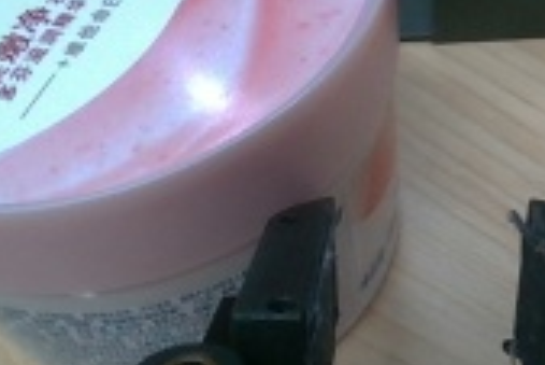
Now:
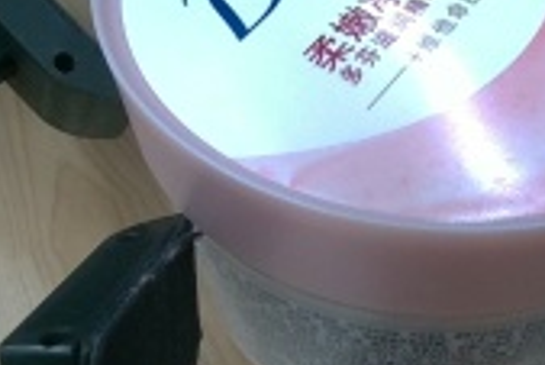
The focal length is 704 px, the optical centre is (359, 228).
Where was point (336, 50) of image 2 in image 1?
moved
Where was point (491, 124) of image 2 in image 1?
moved
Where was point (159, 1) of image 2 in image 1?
moved
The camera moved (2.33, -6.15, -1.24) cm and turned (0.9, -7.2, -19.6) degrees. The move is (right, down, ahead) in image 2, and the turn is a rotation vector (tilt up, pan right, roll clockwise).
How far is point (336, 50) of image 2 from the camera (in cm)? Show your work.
Same point in image 1: it moved, so can't triangulate
Estimated depth ≈ 7.6 cm
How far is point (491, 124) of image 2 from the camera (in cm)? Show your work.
Same point in image 1: it moved, so can't triangulate
Estimated depth ≈ 7.0 cm
